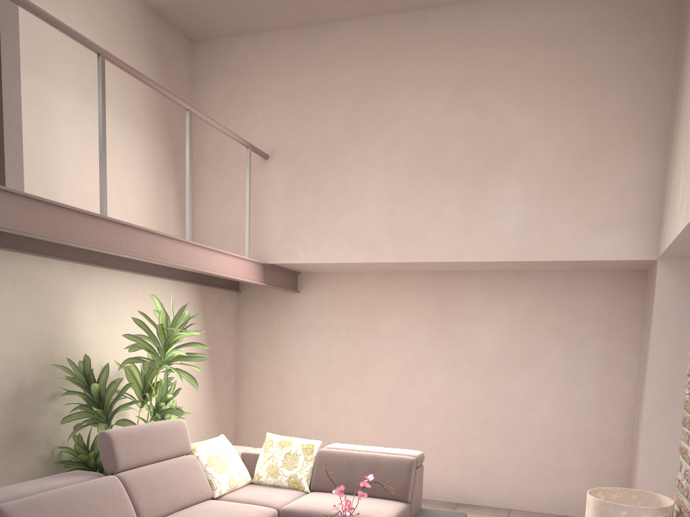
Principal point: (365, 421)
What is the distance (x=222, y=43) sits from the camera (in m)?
5.60

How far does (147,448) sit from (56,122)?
245cm

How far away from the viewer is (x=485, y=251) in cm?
504

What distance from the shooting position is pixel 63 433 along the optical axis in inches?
176

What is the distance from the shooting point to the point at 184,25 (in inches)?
212

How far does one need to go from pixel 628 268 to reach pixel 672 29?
5.65ft

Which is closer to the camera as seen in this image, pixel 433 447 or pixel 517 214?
pixel 517 214

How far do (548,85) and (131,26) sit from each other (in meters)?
3.38

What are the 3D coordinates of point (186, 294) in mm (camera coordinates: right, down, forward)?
(-1682, -1192, 5726)

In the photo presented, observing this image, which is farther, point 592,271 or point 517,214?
point 592,271

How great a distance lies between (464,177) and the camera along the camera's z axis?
5029mm

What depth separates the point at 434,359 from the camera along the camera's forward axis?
5.96 metres

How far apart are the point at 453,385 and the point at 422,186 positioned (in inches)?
72.8

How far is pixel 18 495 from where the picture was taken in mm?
3097

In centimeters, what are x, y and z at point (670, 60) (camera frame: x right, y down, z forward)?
(223, -264, 447)

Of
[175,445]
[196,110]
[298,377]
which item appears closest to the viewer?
[175,445]

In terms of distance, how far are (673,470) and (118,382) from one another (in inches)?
166

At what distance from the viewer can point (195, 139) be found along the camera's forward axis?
5.79 meters

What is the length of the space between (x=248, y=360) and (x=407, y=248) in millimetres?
2285

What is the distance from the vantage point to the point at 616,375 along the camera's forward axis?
5.44 metres

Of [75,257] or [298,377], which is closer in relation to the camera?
[75,257]

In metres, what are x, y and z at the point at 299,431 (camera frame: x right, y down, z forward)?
(-0.71, 0.10, 6.51)

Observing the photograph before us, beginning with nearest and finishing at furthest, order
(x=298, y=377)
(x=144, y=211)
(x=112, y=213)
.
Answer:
(x=112, y=213) < (x=144, y=211) < (x=298, y=377)
